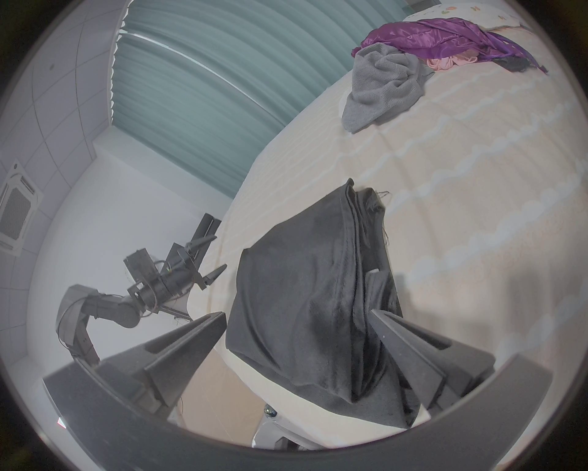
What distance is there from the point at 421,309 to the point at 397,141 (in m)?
0.218

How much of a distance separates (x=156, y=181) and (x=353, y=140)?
2732mm

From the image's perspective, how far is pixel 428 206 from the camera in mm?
120

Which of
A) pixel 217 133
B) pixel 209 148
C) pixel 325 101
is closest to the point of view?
pixel 325 101

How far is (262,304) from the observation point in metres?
0.224

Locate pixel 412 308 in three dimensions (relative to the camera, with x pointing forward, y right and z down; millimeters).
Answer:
(99, 93, 57)

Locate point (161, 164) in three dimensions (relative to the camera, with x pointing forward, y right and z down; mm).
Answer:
(1873, -2044, -1105)

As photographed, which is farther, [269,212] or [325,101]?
[325,101]

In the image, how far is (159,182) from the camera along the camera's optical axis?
1847mm

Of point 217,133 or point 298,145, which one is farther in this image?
point 217,133

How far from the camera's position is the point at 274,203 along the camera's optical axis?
0.423 meters

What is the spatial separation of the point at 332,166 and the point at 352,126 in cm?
9.9

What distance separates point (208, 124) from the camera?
146.0 cm

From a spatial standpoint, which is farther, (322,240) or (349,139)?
(349,139)

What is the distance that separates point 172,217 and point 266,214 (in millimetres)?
2440

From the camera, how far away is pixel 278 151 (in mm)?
769

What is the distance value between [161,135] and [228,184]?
4.115ft

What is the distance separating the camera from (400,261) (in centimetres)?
12.4

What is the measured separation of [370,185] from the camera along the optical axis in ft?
0.622

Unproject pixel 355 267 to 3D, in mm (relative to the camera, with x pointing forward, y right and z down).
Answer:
(130, 53, 27)

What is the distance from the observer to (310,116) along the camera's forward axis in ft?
2.272

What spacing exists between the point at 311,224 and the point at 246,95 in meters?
1.681

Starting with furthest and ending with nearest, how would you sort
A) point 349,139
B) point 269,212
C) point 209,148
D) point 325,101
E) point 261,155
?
point 209,148 → point 261,155 → point 325,101 → point 269,212 → point 349,139
